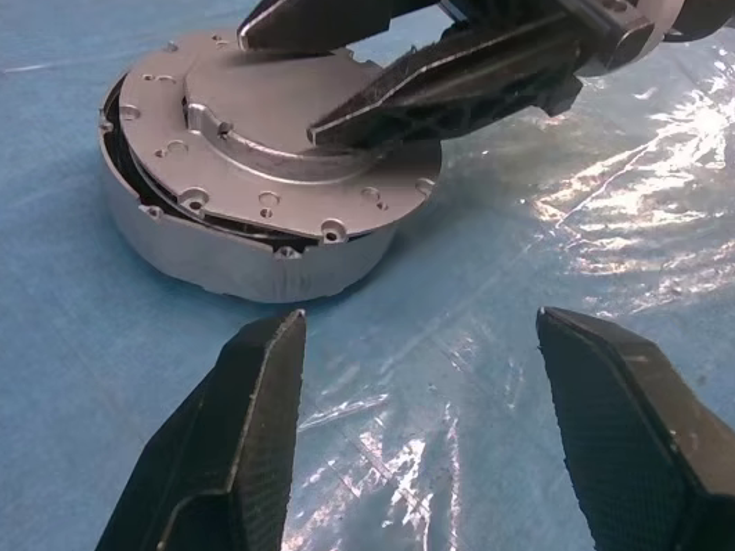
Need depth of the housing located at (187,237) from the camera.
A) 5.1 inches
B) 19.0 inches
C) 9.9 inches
A)
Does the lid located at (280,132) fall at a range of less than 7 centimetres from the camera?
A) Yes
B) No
B)
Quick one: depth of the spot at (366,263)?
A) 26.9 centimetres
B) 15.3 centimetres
B)
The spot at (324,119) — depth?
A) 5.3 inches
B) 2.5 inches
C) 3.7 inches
A)
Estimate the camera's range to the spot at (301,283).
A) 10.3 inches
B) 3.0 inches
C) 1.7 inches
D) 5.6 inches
D)
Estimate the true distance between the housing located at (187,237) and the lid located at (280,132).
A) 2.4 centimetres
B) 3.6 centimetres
B)
